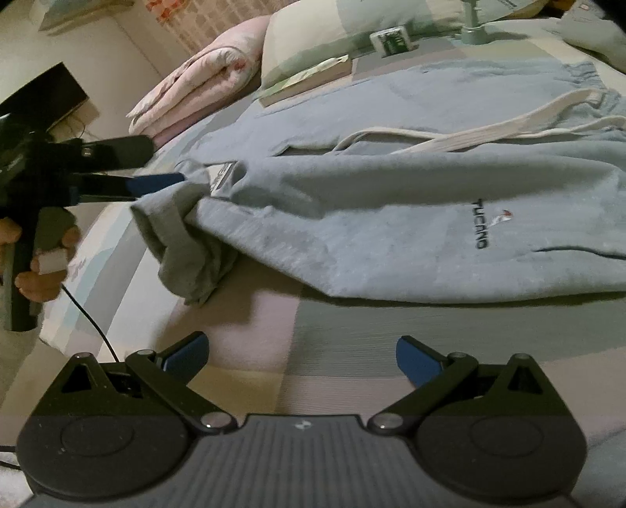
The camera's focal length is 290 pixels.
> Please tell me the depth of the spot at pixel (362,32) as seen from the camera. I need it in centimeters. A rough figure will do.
57
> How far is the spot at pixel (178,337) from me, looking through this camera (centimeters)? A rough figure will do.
28
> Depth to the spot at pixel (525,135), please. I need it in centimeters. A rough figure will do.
18
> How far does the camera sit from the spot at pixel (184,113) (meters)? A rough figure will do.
1.08
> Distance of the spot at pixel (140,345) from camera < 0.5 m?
Yes.
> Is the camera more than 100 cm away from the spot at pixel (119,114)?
Yes.
